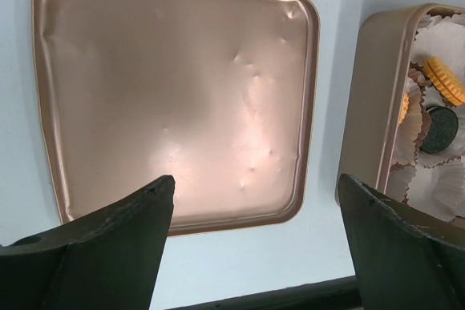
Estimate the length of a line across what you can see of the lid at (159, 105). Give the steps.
Physical span ~ 19.6 cm
Edges: (37, 94), (311, 119)
Span in the image = sqrt((311 - 37)**2 + (119 - 94)**2) = 275 px
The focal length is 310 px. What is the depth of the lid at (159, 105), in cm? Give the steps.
Depth = focal length * physical span / span in the image = 310 * 19.6 / 275 = 22.1 cm
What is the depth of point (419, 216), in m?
0.092
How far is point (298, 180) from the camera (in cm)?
27.6
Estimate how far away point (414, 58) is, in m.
0.265
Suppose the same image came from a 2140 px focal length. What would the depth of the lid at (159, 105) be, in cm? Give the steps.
Depth = focal length * physical span / span in the image = 2140 * 19.6 / 275 = 152.5 cm
